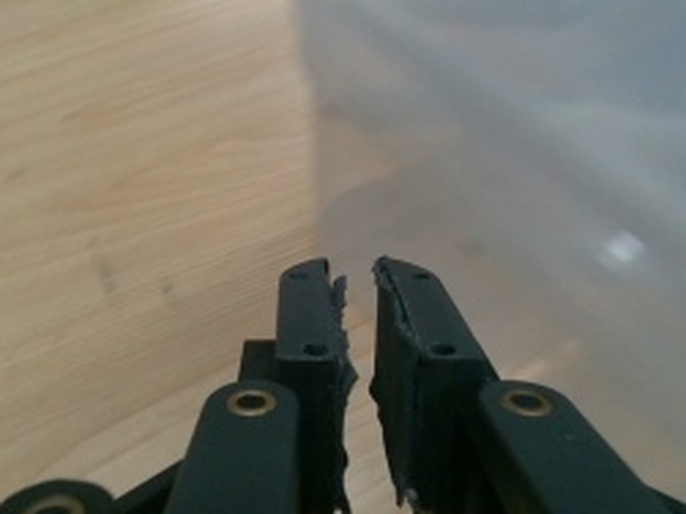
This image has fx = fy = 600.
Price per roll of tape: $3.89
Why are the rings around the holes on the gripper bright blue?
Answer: They're brass-coloured, not blue.
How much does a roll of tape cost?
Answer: $3.89 per roll
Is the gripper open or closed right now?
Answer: It is slightly open, with a narrow gap between the jaws.
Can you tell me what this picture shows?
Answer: A dark robot gripper with worn-looking jaw edges points toward a light wood-grain surface, with a blurry, translucent greyish material covering the right side.
distance from camera to the point located at (646, 154)?
Answer: 28.9 centimetres
distance from camera to the spot at (47, 277)?
Answer: 23.1 centimetres
Is it the spot at (154, 12) or the spot at (506, 250) that's farther from the camera?
Answer: the spot at (154, 12)
what depth is the spot at (586, 118) at
Answer: 30.2 centimetres
